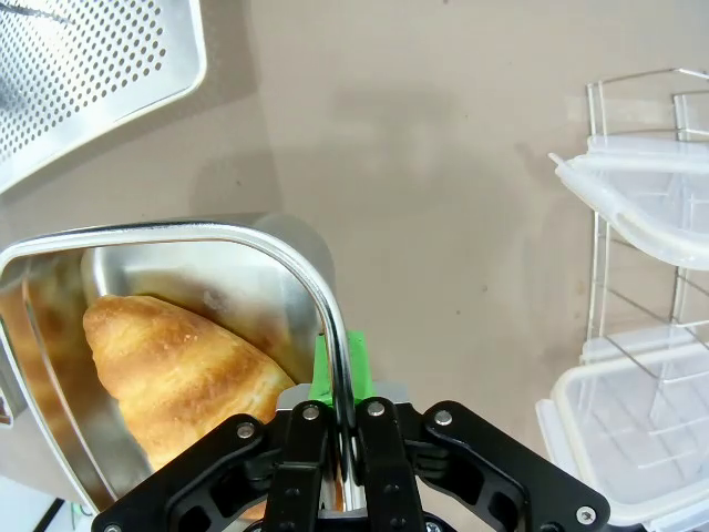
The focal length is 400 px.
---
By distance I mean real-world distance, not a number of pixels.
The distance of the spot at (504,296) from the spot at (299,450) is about 23.6 cm.
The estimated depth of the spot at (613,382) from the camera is 29.5 cm.
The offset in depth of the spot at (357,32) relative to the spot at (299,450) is 15.4 cm.
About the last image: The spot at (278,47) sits 25.1 cm from the camera.
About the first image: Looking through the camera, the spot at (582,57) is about 23.0 cm away.
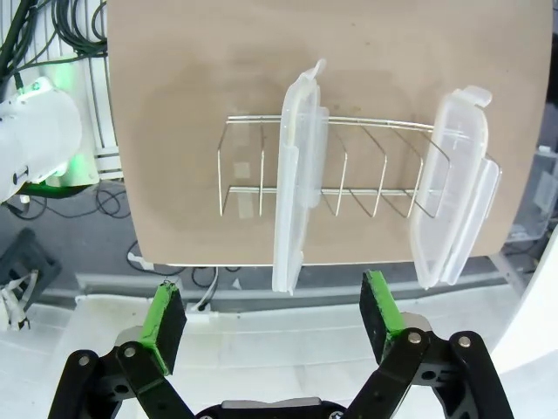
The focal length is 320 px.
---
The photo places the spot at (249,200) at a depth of 39.5 cm.
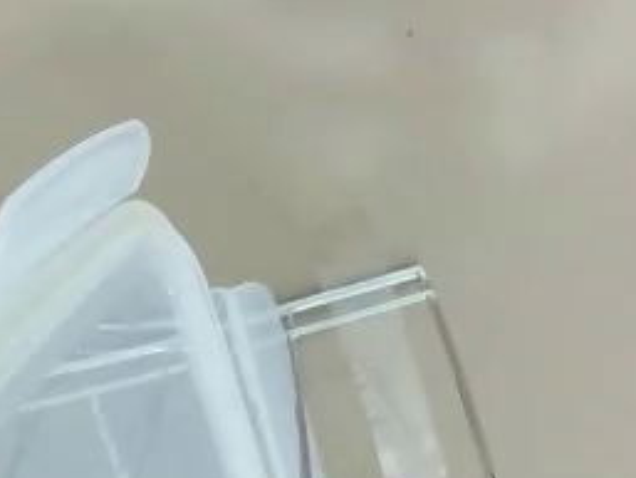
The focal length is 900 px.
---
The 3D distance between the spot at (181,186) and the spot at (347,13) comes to 6.2 cm.
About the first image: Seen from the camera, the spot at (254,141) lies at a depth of 27.2 cm.
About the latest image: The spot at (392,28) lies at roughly 22.5 cm from the camera.
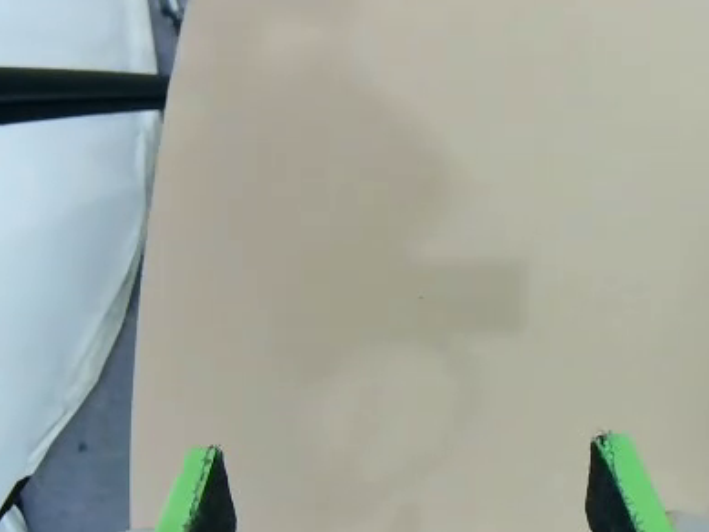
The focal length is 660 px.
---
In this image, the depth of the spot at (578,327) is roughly 24.3 cm.
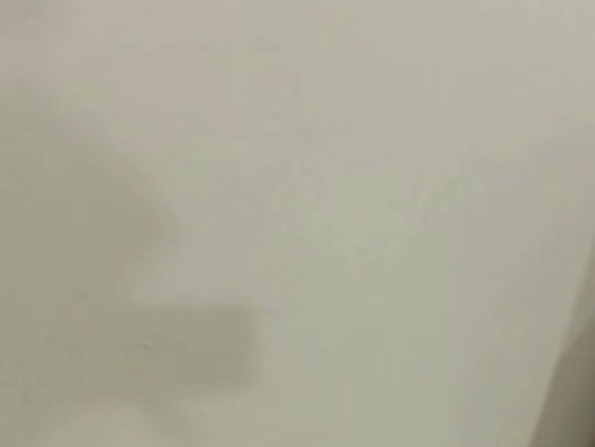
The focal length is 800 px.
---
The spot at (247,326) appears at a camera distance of 25.6 cm.
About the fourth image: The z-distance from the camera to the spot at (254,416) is 26.7 cm.
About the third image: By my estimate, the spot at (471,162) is 23.5 cm from the camera.
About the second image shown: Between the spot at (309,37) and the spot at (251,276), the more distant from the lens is the spot at (251,276).
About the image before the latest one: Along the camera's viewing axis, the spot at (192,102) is 23.6 cm out.
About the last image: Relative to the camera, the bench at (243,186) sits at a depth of 25.0 cm.
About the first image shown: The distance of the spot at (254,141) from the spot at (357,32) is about 10.7 cm.
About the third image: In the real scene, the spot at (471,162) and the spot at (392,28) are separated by 4.0 cm, point to point.
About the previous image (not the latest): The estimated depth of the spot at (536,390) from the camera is 25.2 cm.
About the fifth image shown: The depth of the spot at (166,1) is 23.9 cm.
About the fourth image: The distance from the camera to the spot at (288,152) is 23.7 cm.
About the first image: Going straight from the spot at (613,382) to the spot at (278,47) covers 38.4 cm.
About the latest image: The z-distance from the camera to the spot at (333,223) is 25.7 cm.
